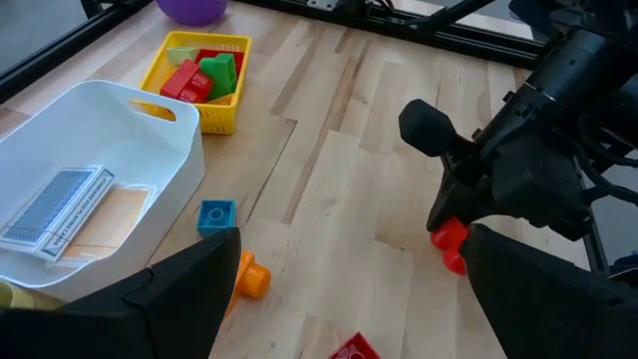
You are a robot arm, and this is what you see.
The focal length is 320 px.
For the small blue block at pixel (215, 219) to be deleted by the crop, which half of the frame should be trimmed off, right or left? Left
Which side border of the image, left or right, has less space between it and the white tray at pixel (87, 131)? Left
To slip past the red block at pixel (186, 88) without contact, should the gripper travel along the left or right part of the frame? Right
